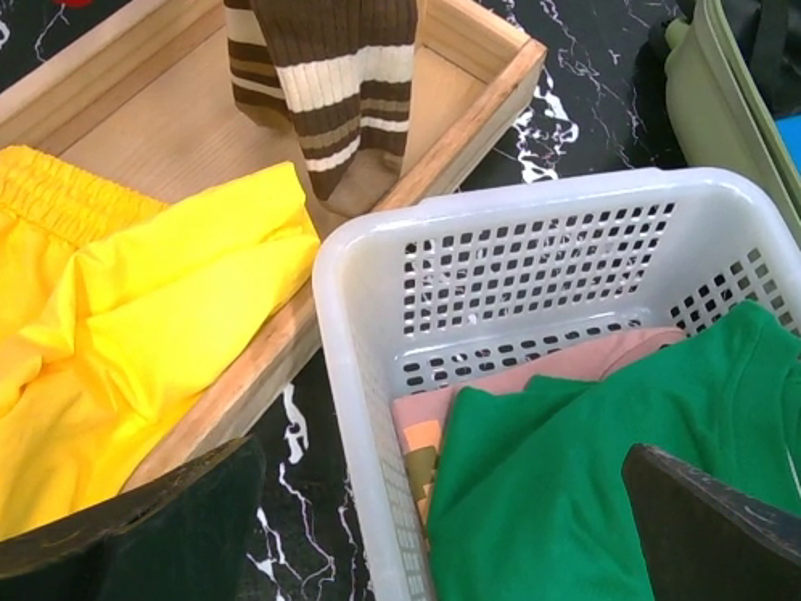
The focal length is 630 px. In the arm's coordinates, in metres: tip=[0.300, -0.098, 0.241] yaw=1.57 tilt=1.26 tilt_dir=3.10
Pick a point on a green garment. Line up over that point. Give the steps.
Green garment: pixel (538, 555)
Spot straight below the gripper: (405, 538)
Offset right in the picture ~ 0.060 m
Offset up in the picture ~ -0.006 m
Picture right, in the arm's axes = (cos(yaw), sin(yaw)) = (cos(1.57), sin(1.57)) = (0.001, 1.000)
Picture up, in the arm's axes = (-sin(yaw), cos(yaw)) = (-1.000, 0.001)
Move = offset right * picture right + offset up * picture up = 0.060 * (0.001, 1.000) + (-0.006) * (-1.000, 0.001) = (0.006, 0.060) m
Target = tip + move = (0.300, -0.098) + (0.006, 0.060) = (0.306, -0.038) m
Distance to move = sqrt(0.006**2 + 0.060**2) = 0.060 m
Already lined up (within 0.02 m)? 0.060 >= 0.02, so no
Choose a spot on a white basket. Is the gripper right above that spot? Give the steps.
White basket: pixel (455, 288)
Spot straight below the gripper: (405, 538)
Offset right in the picture ~ 0.027 m
Offset up in the picture ~ 0.151 m
Picture right, in the arm's axes = (cos(yaw), sin(yaw)) = (cos(1.57), sin(1.57)) = (0.001, 1.000)
Picture up, in the arm's axes = (-sin(yaw), cos(yaw)) = (-1.000, 0.001)
Move = offset right * picture right + offset up * picture up = 0.027 * (0.001, 1.000) + 0.151 * (-1.000, 0.001) = (-0.151, 0.027) m
Target = tip + move = (0.300, -0.098) + (-0.151, 0.027) = (0.149, -0.071) m
Distance to move = sqrt((-0.151)**2 + 0.027**2) = 0.153 m
Lined up (within 0.02 m)? 0.153 >= 0.02, so no
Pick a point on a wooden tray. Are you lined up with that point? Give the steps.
Wooden tray: pixel (134, 105)
Spot straight below the gripper: (405, 538)
Offset right in the picture ~ -0.197 m
Offset up in the picture ~ 0.300 m
Picture right, in the arm's axes = (cos(yaw), sin(yaw)) = (cos(1.57), sin(1.57)) = (0.001, 1.000)
Picture up, in the arm's axes = (-sin(yaw), cos(yaw)) = (-1.000, 0.001)
Move = offset right * picture right + offset up * picture up = -0.197 * (0.001, 1.000) + 0.300 * (-1.000, 0.001) = (-0.300, -0.197) m
Target = tip + move = (0.300, -0.098) + (-0.300, -0.197) = (0.000, -0.295) m
Distance to move = sqrt((-0.300)**2 + (-0.197)**2) = 0.359 m
Lined up (within 0.02 m)? 0.359 >= 0.02, so no
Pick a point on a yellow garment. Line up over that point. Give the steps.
Yellow garment: pixel (97, 304)
Spot straight below the gripper: (405, 538)
Offset right in the picture ~ -0.156 m
Offset up in the picture ~ 0.109 m
Picture right, in the arm's axes = (cos(yaw), sin(yaw)) = (cos(1.57), sin(1.57)) = (0.001, 1.000)
Picture up, in the arm's axes = (-sin(yaw), cos(yaw)) = (-1.000, 0.001)
Move = offset right * picture right + offset up * picture up = -0.156 * (0.001, 1.000) + 0.109 * (-1.000, 0.001) = (-0.109, -0.156) m
Target = tip + move = (0.300, -0.098) + (-0.109, -0.156) = (0.191, -0.254) m
Distance to move = sqrt((-0.109)**2 + (-0.156)**2) = 0.190 m
Already lined up (within 0.02 m)? 0.190 >= 0.02, so no
